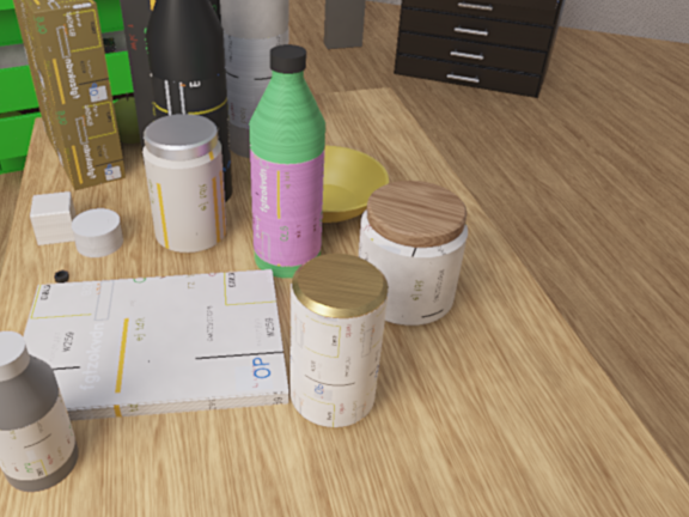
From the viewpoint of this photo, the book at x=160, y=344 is 54.4 cm away.
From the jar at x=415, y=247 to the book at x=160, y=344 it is 22.4 cm.
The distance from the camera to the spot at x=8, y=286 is 60.7 cm.
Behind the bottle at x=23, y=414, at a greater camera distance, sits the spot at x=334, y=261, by 7.1 cm.
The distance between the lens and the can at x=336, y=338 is 44.4 cm.
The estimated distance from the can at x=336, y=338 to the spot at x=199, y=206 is 24.6 cm.
